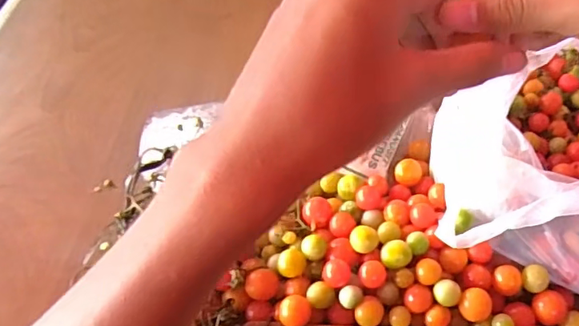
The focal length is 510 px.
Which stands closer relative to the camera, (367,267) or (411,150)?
(367,267)

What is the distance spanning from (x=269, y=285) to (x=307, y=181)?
0.17 metres

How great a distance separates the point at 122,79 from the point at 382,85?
1.246 ft

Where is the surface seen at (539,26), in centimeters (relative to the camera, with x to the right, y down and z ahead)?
(10.4, -5.8, 19.7)

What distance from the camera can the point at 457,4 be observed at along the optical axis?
0.700 ft

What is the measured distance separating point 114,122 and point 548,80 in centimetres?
38.3

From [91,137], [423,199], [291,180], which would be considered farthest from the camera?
[91,137]

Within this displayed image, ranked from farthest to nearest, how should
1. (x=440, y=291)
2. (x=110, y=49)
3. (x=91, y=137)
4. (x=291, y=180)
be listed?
(x=110, y=49)
(x=91, y=137)
(x=440, y=291)
(x=291, y=180)

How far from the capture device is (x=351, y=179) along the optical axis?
1.224 ft

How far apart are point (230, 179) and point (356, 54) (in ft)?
0.21

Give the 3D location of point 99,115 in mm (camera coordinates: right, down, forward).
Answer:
(-157, -40, 480)

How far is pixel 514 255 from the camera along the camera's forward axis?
1.057ft

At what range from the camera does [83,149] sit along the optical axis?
45.0 cm

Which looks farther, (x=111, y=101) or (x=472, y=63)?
(x=111, y=101)

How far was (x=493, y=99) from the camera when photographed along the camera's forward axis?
34.0cm

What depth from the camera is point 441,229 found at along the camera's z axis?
30.8 centimetres

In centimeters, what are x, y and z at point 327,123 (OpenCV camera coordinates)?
(1.5, -1.4, 18.3)

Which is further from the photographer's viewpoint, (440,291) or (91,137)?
(91,137)

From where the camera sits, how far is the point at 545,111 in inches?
15.69

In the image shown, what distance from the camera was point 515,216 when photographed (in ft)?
1.01

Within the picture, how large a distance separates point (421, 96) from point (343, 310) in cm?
17.1

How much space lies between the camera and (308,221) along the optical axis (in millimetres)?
354
